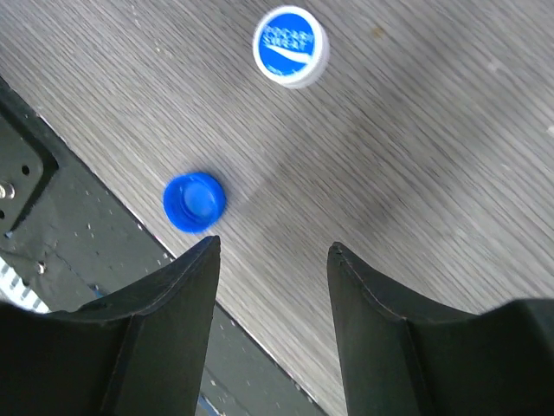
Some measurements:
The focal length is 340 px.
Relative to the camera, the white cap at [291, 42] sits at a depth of 14 cm.
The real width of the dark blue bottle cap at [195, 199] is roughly 3 cm.
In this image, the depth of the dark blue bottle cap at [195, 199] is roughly 18 cm.
